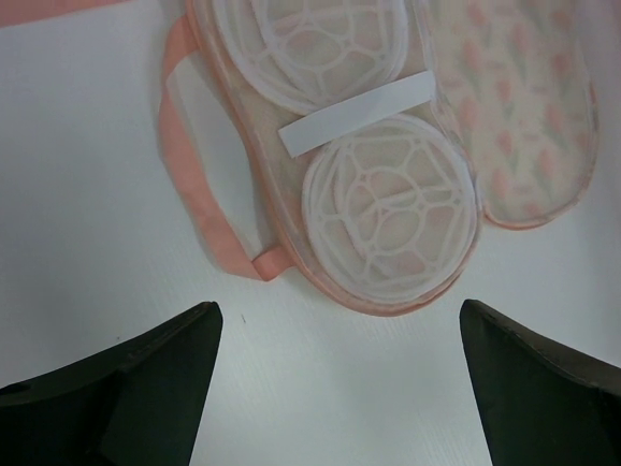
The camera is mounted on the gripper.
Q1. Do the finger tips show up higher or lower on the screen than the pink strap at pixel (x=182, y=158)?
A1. lower

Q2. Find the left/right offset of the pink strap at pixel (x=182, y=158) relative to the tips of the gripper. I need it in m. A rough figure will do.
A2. left: 0.11 metres

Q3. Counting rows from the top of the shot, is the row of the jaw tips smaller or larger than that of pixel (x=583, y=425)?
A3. smaller

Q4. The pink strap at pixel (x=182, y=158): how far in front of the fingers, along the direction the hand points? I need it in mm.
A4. 160 millimetres

